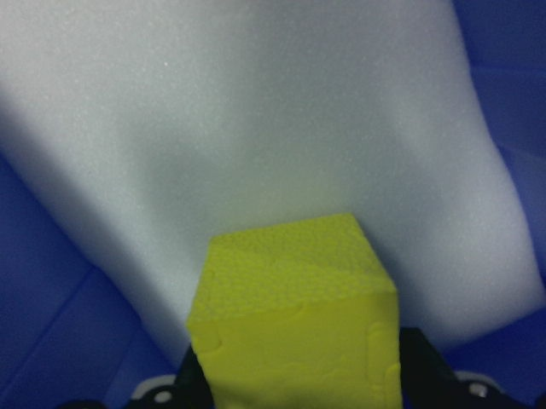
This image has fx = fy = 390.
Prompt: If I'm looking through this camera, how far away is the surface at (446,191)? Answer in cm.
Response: It's 16.2 cm away.

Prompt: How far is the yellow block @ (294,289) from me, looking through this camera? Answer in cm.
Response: It's roughly 11.4 cm from the lens.

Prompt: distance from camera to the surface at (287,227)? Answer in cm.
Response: Estimated at 15.8 cm.

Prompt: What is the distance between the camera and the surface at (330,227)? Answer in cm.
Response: The camera is 15.0 cm from the surface at (330,227).

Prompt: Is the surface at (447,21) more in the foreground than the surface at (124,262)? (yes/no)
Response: Yes

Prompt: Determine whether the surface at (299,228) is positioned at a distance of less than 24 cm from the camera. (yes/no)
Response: Yes

